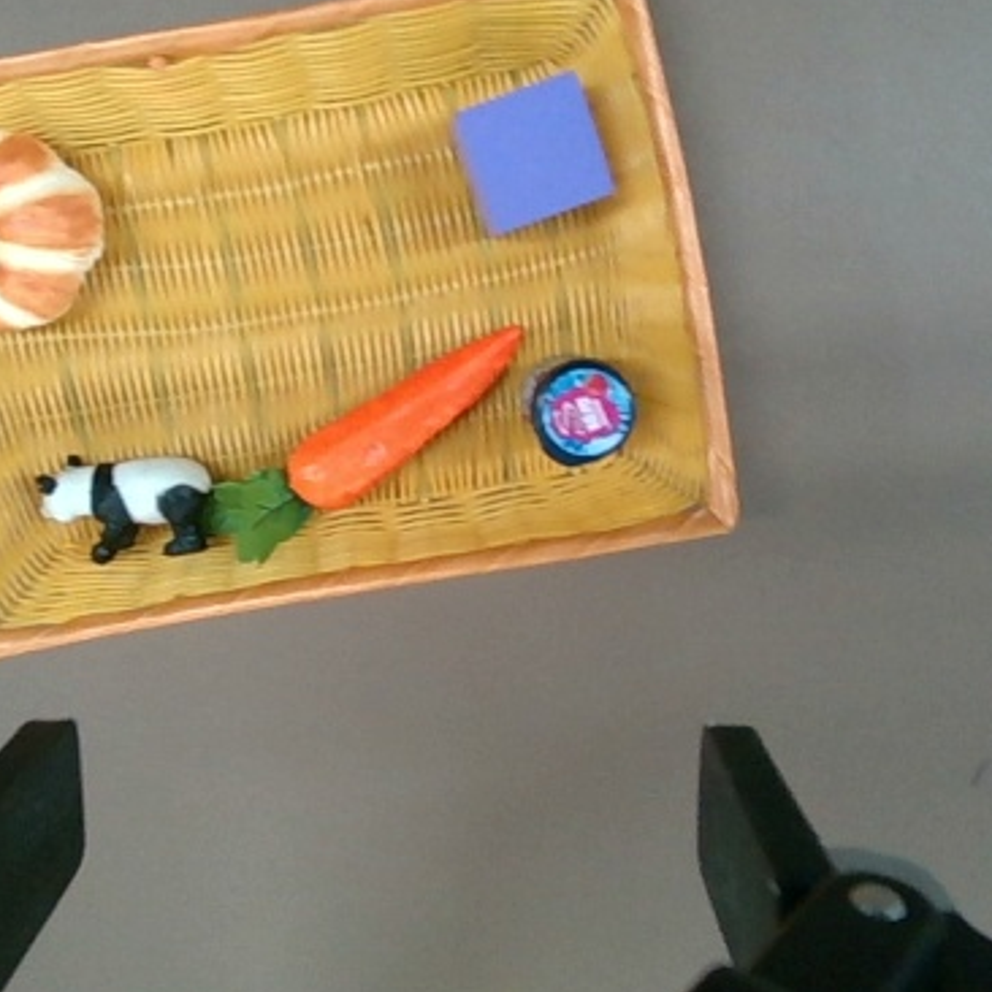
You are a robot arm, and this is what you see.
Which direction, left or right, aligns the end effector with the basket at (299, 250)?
Left.
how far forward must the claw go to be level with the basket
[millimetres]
~405 mm.
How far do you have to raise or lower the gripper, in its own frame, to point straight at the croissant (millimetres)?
Up: 122 mm.
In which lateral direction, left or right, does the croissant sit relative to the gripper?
Left.
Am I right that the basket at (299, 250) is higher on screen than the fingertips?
Yes.
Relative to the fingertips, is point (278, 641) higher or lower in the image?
Higher.
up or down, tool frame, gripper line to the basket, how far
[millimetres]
Up: 102 mm.
